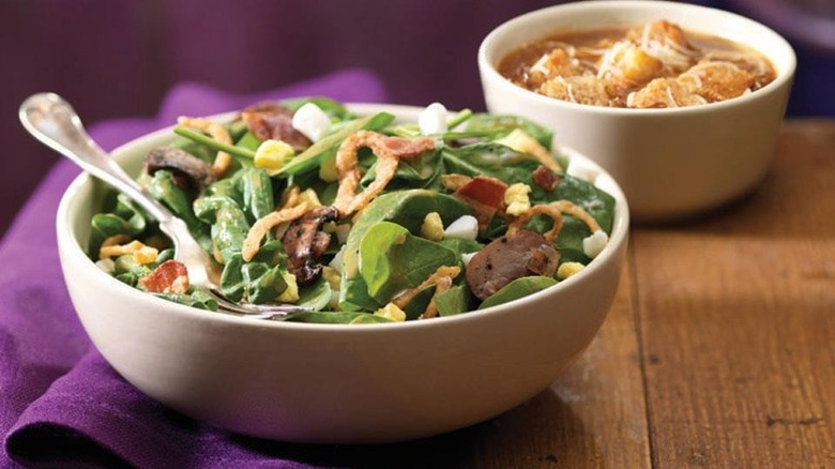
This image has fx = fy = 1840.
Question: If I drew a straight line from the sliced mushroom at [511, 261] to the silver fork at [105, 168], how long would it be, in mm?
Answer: About 171 mm

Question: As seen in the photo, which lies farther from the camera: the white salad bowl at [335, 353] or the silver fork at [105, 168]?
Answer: The silver fork

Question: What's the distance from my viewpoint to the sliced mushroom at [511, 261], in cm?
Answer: About 61.7 cm

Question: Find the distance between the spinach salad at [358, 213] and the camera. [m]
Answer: About 0.646 m

